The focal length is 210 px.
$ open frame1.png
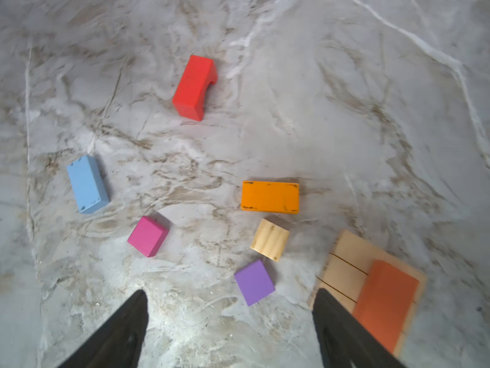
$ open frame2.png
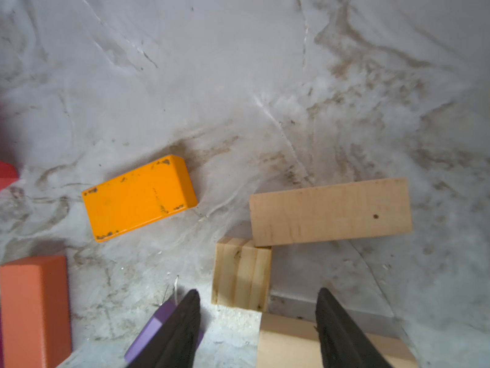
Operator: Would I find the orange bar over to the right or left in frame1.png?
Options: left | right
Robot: right
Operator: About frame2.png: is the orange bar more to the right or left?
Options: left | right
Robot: left
